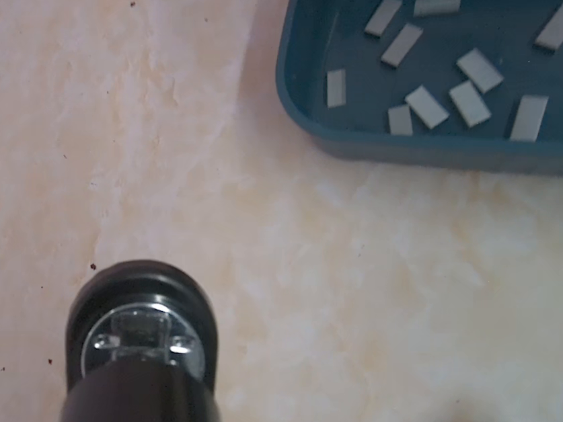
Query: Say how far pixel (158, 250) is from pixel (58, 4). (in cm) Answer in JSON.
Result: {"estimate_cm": 29.6}
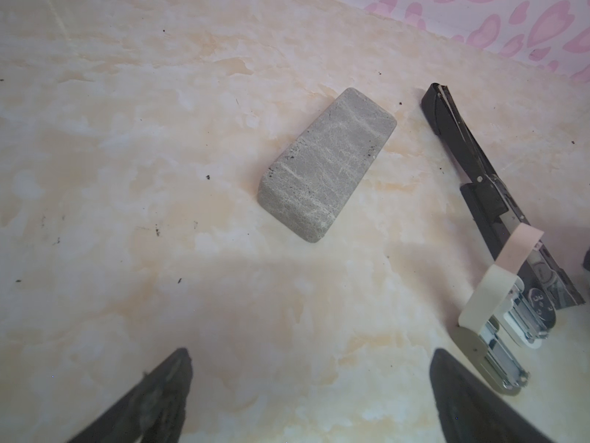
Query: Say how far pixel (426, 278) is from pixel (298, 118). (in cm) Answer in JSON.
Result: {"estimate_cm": 20.3}
